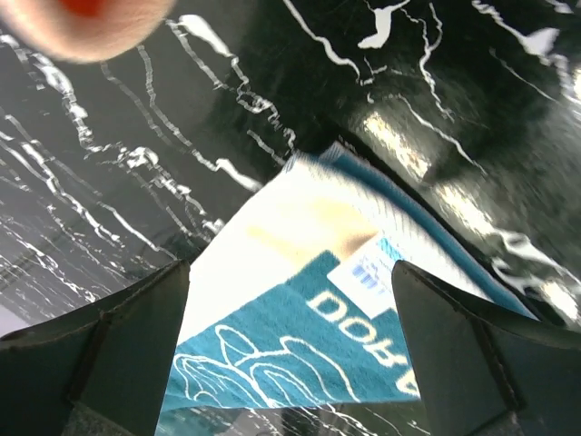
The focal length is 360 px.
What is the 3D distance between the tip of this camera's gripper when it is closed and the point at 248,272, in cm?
10.5

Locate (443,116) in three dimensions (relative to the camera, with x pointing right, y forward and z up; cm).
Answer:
(5.7, 13.5, 4.0)

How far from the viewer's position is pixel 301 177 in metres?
0.166

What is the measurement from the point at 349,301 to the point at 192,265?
0.456ft

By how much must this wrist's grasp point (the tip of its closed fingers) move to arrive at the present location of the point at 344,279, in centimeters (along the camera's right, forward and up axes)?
(3.0, 5.2, -1.3)

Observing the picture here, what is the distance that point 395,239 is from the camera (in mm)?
169

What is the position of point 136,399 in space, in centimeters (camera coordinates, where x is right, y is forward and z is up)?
(-4.5, 10.0, -5.0)

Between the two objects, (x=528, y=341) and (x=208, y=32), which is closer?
(x=528, y=341)

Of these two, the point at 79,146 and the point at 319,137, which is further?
the point at 79,146

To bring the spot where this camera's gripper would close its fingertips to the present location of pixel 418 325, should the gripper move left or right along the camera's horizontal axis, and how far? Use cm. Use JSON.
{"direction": "right", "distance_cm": 4.4}

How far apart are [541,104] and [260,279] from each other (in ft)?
0.602

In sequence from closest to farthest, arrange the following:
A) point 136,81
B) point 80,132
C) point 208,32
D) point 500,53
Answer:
point 500,53 → point 208,32 → point 136,81 → point 80,132

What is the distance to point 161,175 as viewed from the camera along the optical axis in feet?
0.776

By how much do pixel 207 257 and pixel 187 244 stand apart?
0.075ft

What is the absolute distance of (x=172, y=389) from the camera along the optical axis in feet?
1.776

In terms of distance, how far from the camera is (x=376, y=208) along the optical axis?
0.534 feet

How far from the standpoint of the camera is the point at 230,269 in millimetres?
259

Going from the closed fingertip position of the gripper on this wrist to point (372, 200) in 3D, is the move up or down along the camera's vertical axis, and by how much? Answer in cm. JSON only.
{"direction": "up", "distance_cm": 2.9}

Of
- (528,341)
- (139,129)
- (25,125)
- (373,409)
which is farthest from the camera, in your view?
(373,409)

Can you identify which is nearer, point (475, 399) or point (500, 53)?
point (475, 399)

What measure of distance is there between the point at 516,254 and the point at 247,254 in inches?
5.98

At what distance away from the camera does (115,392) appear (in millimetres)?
88

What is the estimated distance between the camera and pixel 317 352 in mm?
277

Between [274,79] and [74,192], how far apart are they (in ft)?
0.780

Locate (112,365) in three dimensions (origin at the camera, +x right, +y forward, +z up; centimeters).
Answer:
(-4.5, 8.6, -3.5)

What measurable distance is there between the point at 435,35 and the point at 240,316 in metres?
0.246

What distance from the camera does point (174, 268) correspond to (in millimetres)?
134
